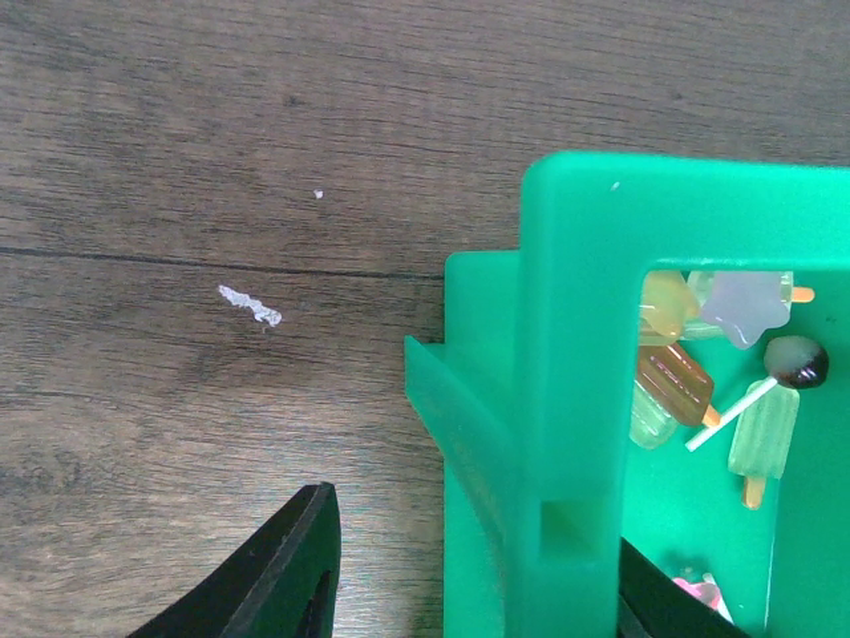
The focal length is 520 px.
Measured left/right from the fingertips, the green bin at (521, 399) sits 9 millimetres right.
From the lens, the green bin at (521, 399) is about 52 millimetres away.
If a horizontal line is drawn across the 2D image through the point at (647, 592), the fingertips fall above it.
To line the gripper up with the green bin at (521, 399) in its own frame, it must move 43 millimetres up.
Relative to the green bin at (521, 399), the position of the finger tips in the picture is lower.
